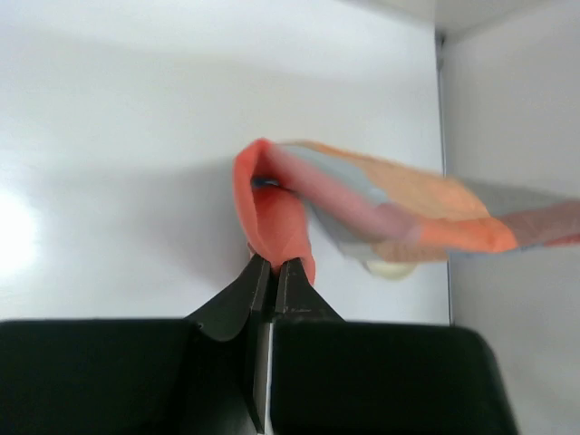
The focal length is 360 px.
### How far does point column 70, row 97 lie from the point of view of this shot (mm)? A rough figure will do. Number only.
375

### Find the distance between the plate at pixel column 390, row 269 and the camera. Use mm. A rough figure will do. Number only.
669

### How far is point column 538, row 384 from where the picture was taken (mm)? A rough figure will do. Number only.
721

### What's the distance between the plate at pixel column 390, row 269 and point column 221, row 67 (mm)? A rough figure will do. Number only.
452

